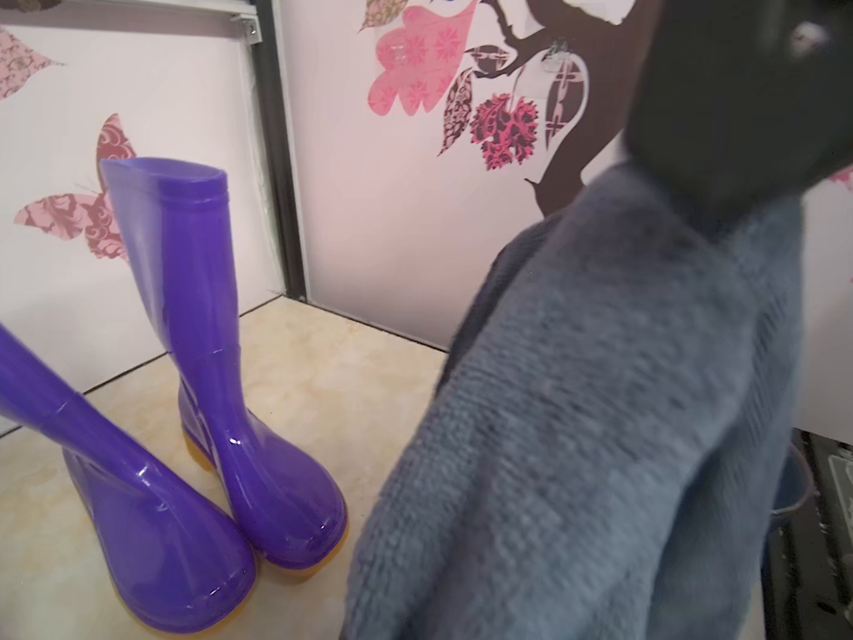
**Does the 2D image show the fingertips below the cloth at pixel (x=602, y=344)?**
yep

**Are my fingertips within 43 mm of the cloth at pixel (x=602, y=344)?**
nope

